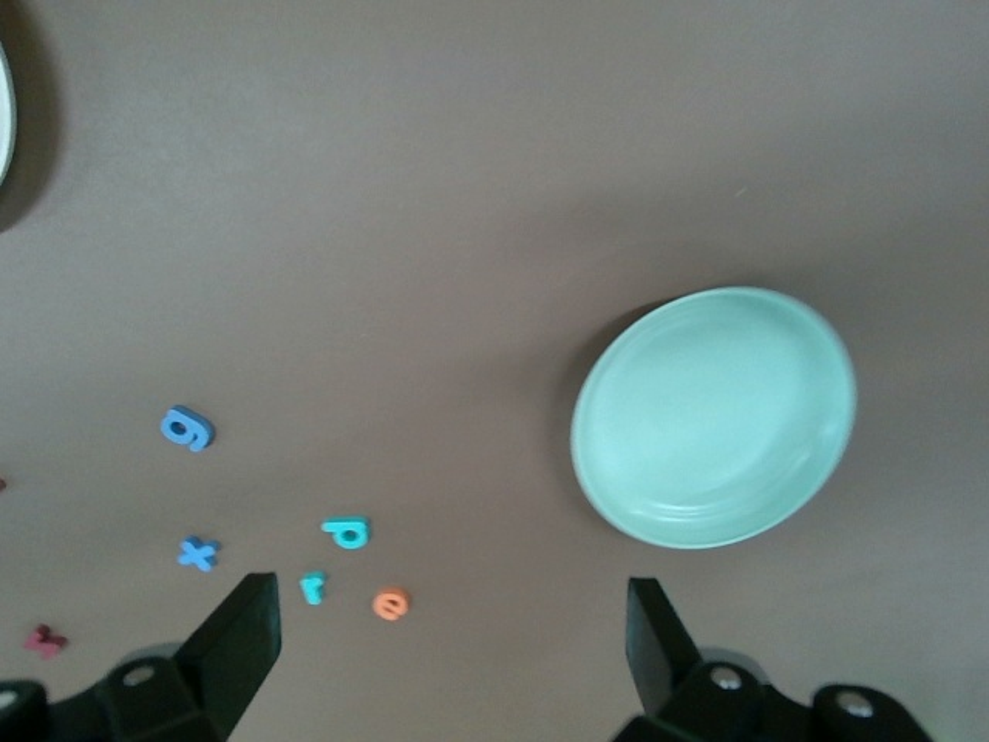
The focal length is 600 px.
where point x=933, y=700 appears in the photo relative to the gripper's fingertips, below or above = below
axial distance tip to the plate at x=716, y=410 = 27.1cm
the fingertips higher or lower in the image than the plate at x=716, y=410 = lower
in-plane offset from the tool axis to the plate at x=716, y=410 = right by 17.2cm, up by 0.1cm
